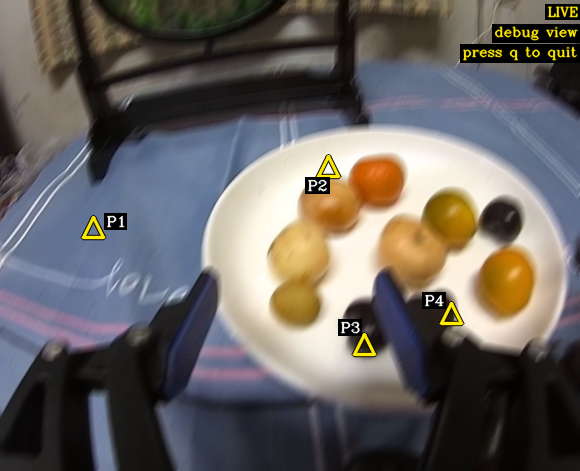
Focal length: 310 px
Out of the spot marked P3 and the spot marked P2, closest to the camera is the spot marked P3.
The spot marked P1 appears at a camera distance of 0.256m.
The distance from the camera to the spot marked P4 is 0.149m.
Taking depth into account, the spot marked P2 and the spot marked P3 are 0.178m apart.
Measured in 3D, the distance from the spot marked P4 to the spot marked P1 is 0.301m.
